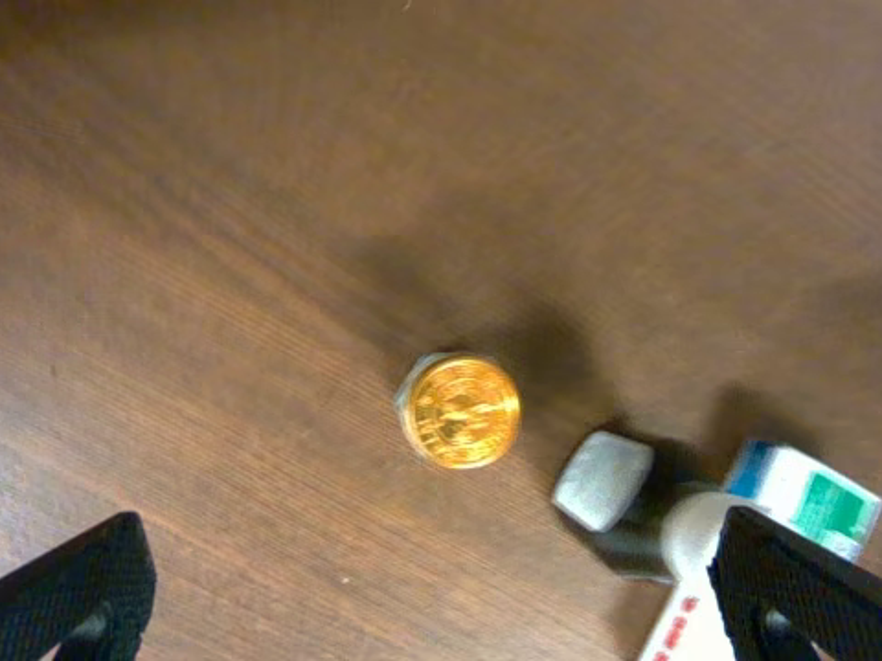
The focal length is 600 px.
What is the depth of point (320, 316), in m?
0.257
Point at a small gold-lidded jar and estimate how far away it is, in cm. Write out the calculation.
Location: (460, 393)
Endpoints: (397, 410), (519, 410)
Apparent size = 519 - 397 = 122 px
Real size ≈ 4.3 cm
Distance = focal length · real size / apparent size = 600 · 4.3 / 122 = 21.1 cm
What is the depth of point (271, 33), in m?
0.261
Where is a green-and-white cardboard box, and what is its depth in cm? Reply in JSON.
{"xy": [807, 494], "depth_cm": 24.7}
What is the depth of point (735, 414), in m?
0.278
